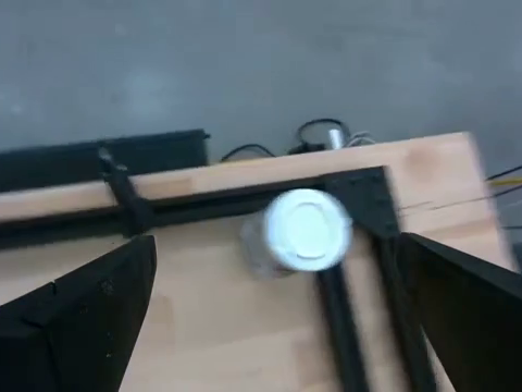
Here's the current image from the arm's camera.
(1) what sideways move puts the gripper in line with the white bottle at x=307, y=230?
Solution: Right 1.9 centimeters.
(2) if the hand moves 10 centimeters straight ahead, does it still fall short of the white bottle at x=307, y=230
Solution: No.
